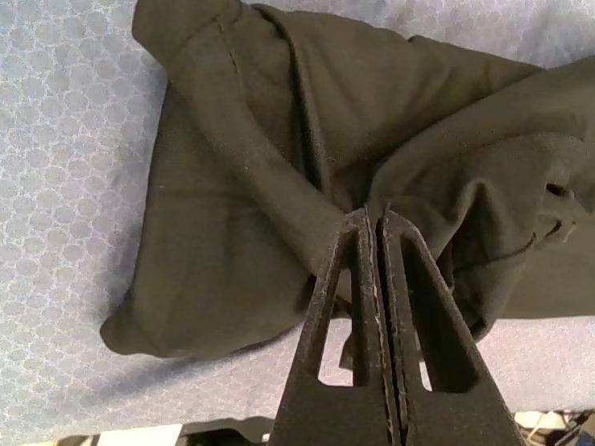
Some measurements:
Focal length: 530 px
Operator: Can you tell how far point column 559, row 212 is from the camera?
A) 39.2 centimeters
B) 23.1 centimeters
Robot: B
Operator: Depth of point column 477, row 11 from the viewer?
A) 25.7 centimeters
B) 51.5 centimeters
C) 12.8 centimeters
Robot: A
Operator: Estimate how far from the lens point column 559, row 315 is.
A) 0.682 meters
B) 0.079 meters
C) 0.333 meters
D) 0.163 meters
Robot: C
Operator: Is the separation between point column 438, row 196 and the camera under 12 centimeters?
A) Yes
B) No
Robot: B
